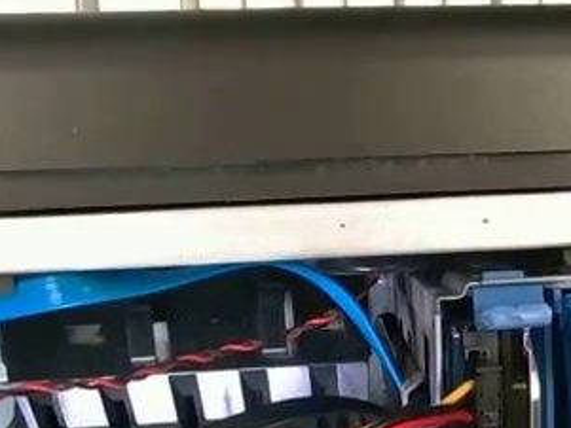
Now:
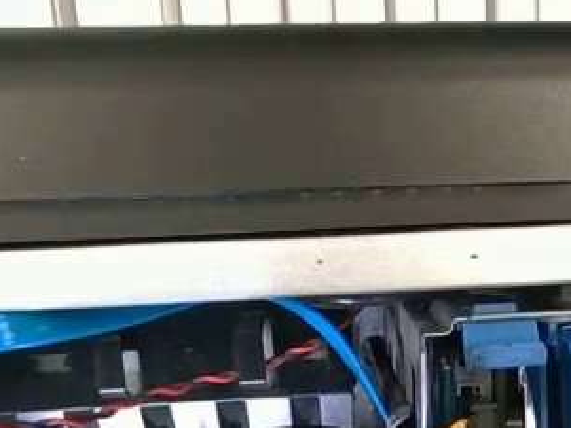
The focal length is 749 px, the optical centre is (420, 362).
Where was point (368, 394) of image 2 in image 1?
[383, 363]
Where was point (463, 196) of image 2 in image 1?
[475, 164]
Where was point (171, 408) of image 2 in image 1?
[197, 376]
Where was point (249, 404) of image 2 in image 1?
[270, 373]
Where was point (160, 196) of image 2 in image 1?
[198, 165]
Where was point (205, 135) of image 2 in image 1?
[240, 109]
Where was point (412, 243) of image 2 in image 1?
[428, 208]
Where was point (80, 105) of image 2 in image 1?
[126, 81]
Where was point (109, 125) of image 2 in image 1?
[152, 100]
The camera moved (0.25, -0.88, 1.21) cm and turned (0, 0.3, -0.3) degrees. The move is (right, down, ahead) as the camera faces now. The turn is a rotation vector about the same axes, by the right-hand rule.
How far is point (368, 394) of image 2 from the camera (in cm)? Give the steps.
In image 1: (383, 363)
Lens distortion: small
With the camera's turn undone = (383, 363) rotated by (0, -0.3, 0.3) degrees = (379, 363)
Disparity in y = 363 − 394 = -31 px
Pixels from centre = 363 − 362 = 1 px
Depth = (focal length × move down − pixels from centre × move ahead) ÷ disparity = (749 × (-0.88) − 1 × 1.21) ÷ (-31) = (-659.12 − 1.21) ÷ (-31) = -660.33 ÷ (-31) = 21.3 cm
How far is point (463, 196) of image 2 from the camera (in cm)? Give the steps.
In image 1: (475, 164)
Lens distortion: small
With the camera's turn undone = (475, 164) rotated by (0, -0.3, 0.3) degrees = (472, 164)
Disparity in y = 164 − 196 = -32 px
Pixels from centre = 164 − 362 = -198 px
Depth = (focal length × move down − pixels from centre × move ahead) ÷ disparity = (749 × (-0.88) − (-198) × 1.21) ÷ (-32) = (-659.12 − (-239.58)) ÷ (-32) = -419.54 ÷ (-32) = 13.1 cm
